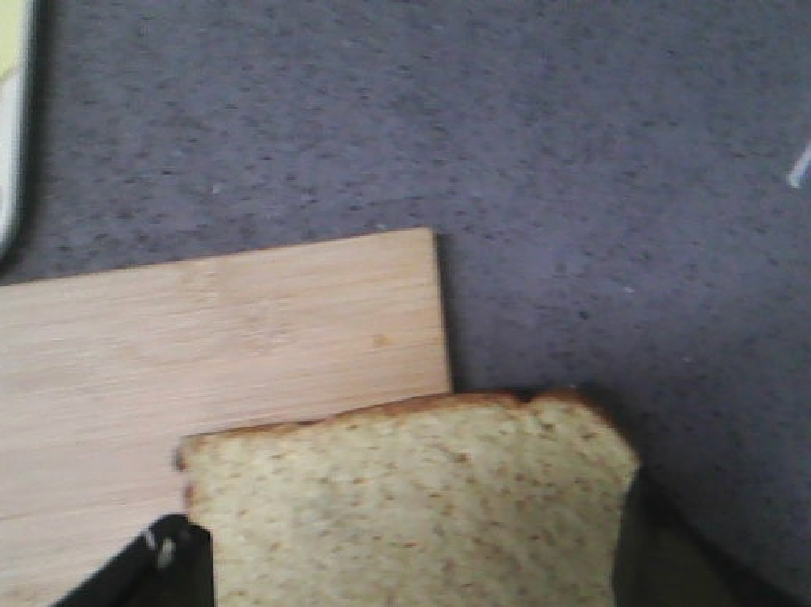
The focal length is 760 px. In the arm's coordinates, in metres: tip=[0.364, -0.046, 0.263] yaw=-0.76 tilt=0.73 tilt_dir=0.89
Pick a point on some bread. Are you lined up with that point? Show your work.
Bread: at (407, 567)
Going straight down, the gripper lands at: (444, 606)
Error right in the picture: about -0.011 m
Error up in the picture: about 0.012 m
Picture right, in the arm's axes = (cos(yaw), sin(yaw)) = (cos(-0.76), sin(-0.76)) = (0.725, -0.689)
Picture up, in the arm's axes = (-sin(yaw), cos(yaw)) = (0.689, 0.725)
Move = error right * picture right + error up * picture up = -0.011 * (0.725, -0.689) + 0.012 * (0.689, 0.725) = (0.000, 0.016) m
Target = tip + move = (0.364, -0.046) + (0.000, 0.016) = (0.364, -0.030) m
Length of the move = sqrt(0.000^2 + 0.016^2) = 0.016 m
Lined up (within 0.02 m)? 0.016 < 0.02, so yes
